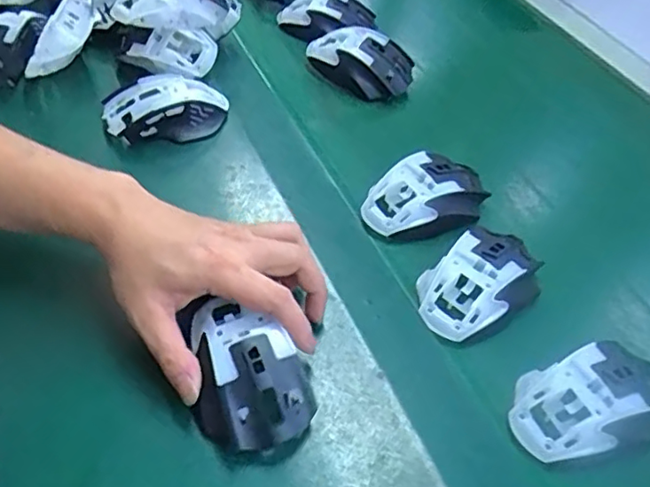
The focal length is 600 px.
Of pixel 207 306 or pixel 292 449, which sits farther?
pixel 207 306

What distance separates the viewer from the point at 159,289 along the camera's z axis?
37.8cm

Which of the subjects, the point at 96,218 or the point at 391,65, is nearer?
the point at 96,218

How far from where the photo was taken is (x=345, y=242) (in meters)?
0.491

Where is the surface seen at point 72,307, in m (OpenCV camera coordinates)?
(-0.182, 0.046, 0.421)

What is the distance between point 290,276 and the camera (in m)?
0.407

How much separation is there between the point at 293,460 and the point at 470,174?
30.0 cm

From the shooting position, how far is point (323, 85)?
64.2cm

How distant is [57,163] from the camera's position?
1.314 feet

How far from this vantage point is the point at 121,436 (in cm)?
36.5

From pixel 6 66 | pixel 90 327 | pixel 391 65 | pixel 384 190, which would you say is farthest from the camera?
pixel 391 65

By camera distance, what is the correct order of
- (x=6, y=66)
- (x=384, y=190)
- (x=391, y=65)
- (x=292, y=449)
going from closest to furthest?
1. (x=292, y=449)
2. (x=384, y=190)
3. (x=6, y=66)
4. (x=391, y=65)

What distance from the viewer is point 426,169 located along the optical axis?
51.7 centimetres

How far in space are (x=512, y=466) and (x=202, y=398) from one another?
19.8 centimetres

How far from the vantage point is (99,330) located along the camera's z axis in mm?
411

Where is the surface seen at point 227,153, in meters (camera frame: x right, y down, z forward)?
(-0.091, -0.084, 0.553)

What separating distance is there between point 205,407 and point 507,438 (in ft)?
0.644

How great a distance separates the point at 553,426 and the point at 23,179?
0.386m

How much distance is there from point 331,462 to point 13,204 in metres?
0.268

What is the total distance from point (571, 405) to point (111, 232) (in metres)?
0.318

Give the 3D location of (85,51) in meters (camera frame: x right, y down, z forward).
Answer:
(-0.255, -0.204, 0.623)

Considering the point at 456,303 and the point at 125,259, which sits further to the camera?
the point at 456,303

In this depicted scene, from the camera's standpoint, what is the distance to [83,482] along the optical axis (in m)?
0.347
